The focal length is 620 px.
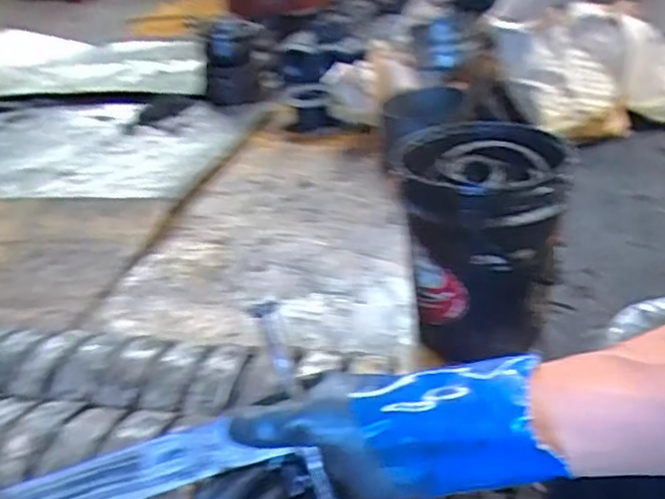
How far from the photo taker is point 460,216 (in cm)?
103.4

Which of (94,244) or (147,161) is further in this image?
(147,161)

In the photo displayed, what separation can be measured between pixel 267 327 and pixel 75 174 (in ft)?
4.57

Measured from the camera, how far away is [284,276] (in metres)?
1.53

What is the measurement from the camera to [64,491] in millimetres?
448

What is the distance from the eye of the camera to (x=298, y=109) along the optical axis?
292.1 centimetres

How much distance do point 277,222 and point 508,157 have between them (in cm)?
77.5

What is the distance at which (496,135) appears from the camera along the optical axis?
127.6 cm

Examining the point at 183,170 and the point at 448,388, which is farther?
the point at 183,170

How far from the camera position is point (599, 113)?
7.998 feet

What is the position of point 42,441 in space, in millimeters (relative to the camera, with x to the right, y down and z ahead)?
(-393, 261, 858)

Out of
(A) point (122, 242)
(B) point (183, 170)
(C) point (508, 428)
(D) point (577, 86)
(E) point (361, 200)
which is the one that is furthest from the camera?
(D) point (577, 86)

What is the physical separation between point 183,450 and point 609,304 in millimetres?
1186

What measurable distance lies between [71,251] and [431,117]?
4.380 ft

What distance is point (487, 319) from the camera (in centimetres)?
113.8

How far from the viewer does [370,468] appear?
0.37 metres

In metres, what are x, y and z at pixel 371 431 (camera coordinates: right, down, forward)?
(0.023, 0.107, 0.362)

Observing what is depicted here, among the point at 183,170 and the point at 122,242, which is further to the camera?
the point at 183,170

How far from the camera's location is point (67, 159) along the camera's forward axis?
2.55 meters

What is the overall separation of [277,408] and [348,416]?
0.157 feet

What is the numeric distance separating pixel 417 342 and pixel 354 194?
0.90 meters

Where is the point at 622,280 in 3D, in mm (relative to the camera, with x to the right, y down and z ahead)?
(695, 75, 1456)

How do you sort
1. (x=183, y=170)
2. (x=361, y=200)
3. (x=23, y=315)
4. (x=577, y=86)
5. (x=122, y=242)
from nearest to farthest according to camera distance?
(x=23, y=315)
(x=122, y=242)
(x=361, y=200)
(x=183, y=170)
(x=577, y=86)
